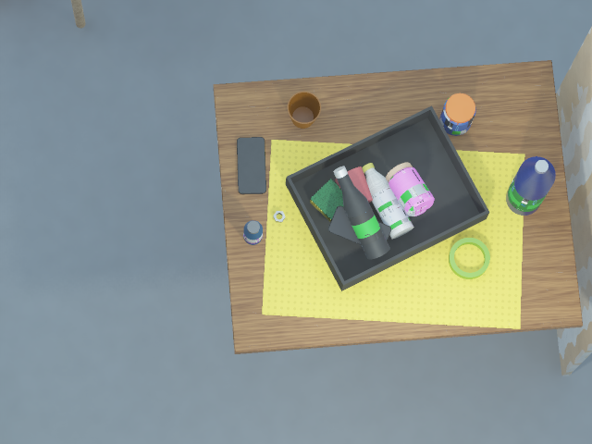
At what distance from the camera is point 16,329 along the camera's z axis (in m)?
5.91

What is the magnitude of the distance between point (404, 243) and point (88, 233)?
3.706 feet

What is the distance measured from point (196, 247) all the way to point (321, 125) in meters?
0.83

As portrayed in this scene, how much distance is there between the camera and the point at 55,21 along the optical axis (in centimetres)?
612.2

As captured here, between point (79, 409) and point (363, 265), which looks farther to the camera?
point (79, 409)

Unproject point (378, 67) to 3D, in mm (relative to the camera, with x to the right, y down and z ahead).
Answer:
(236, -440, 6124)

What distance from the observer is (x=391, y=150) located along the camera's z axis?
5287mm

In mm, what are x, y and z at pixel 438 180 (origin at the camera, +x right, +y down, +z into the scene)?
(352, -101, 5274)

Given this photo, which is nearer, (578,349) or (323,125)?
(323,125)

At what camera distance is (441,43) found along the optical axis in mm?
6148

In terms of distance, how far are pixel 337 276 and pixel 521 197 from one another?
18.86 inches

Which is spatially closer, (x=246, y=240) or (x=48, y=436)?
(x=246, y=240)

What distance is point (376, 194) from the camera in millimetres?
5202

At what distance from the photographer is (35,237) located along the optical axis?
235.28 inches

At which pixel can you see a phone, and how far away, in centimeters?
(251,166), 526.1 centimeters

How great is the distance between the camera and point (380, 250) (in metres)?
5.12

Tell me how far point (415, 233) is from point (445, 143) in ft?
0.76

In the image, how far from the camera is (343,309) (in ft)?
17.04
